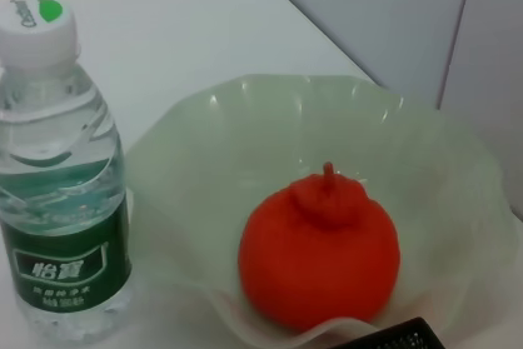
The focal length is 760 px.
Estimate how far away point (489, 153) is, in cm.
45.2
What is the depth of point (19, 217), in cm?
33.7
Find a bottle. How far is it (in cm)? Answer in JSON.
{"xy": [58, 177], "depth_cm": 32.7}
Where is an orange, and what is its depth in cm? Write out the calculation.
Position in the image: (322, 250)
Opposite edges: (249, 299), (389, 218)
Size in pixels = sqrt((389 - 249)^2 + (299 - 218)^2) = 162 px
Real size: about 8.4 cm
Depth = focal length * real size / size in pixels = 760 * 8.4 / 162 = 39.4 cm
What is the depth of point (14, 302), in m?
0.412
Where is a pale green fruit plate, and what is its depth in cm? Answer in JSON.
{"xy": [432, 155], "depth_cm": 47.1}
